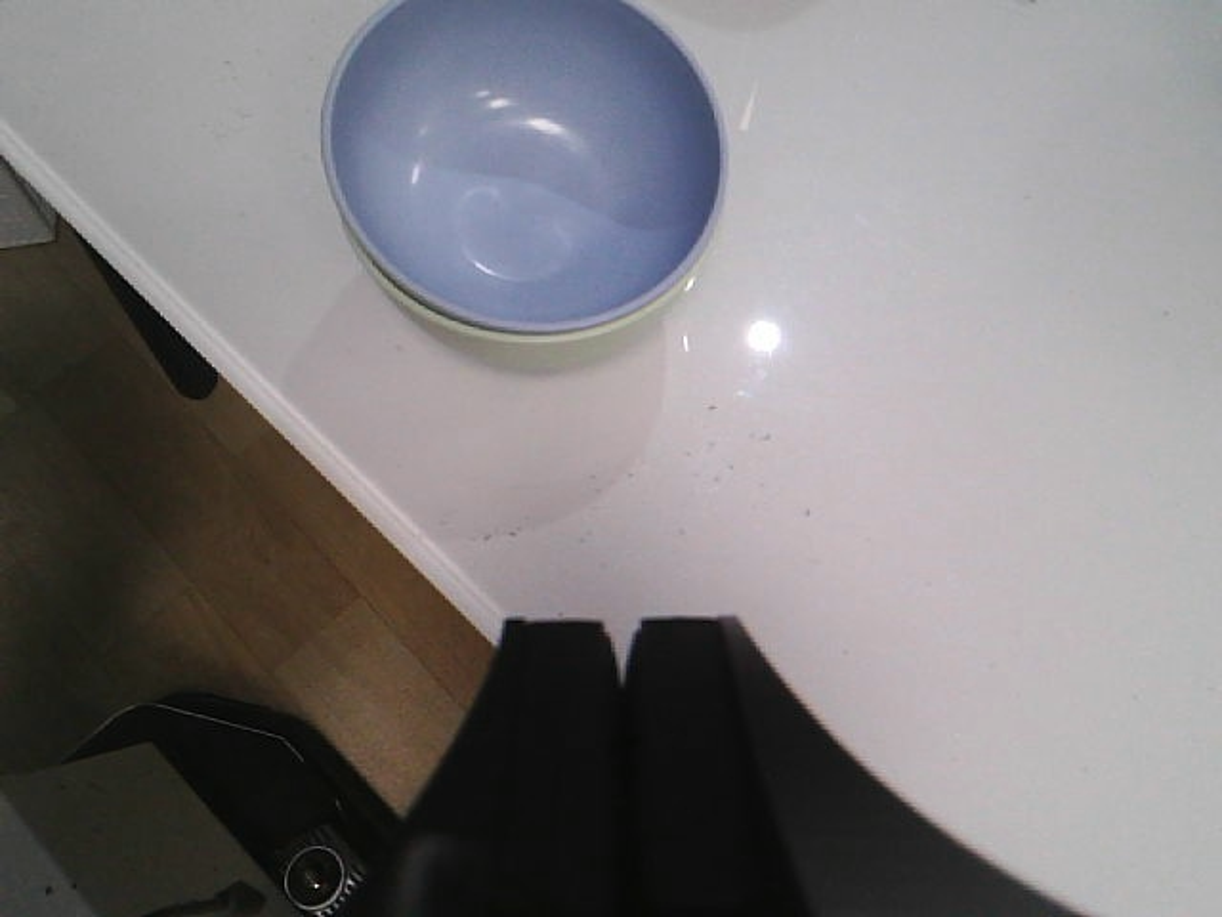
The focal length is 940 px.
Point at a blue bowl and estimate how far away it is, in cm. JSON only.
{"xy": [524, 151], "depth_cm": 37.1}
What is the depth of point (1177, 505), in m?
0.35
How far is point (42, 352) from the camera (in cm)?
125.4
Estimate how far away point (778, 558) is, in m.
0.34
